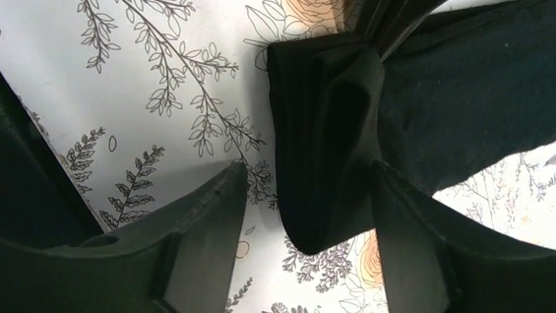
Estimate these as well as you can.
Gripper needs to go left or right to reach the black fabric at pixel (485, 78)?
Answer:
right
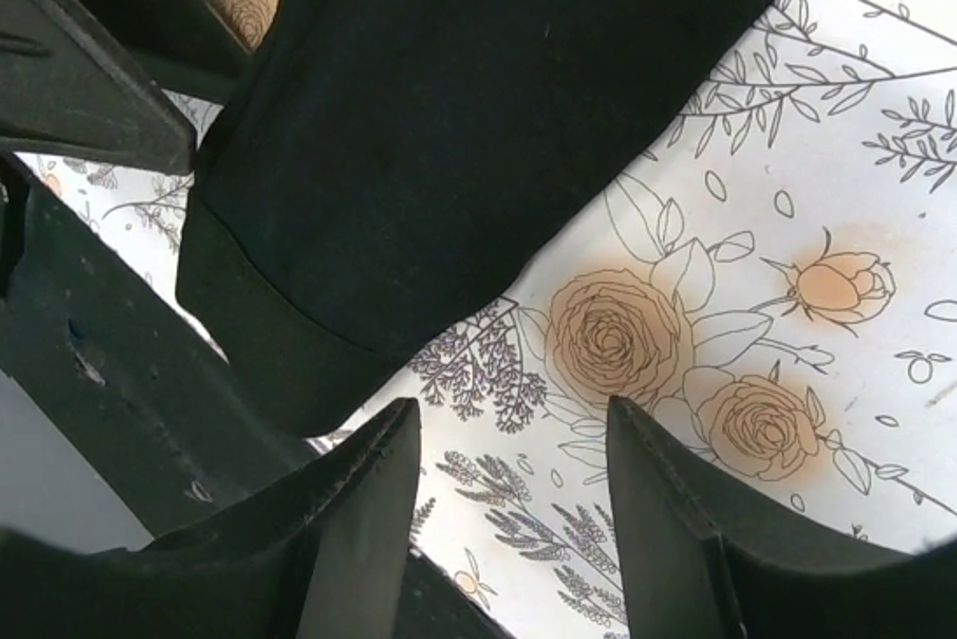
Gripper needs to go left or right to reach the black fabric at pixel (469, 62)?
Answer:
left
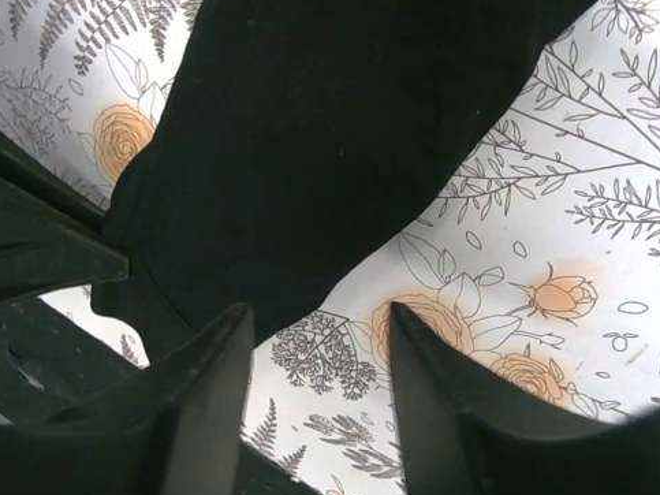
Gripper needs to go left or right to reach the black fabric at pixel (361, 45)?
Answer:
right
